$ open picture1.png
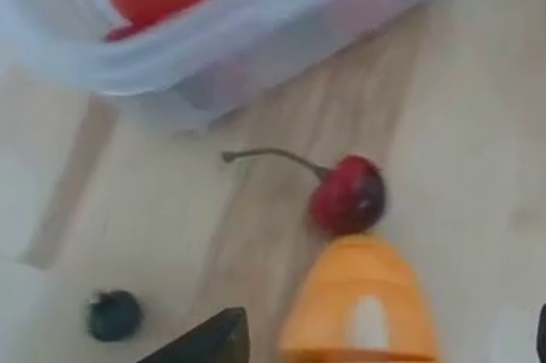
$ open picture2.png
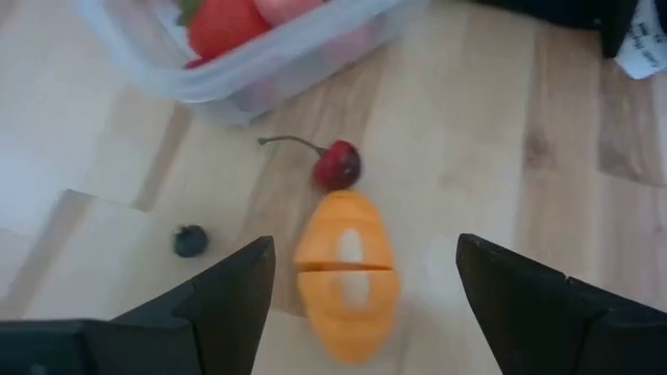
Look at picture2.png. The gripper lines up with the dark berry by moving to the left.
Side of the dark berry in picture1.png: left.
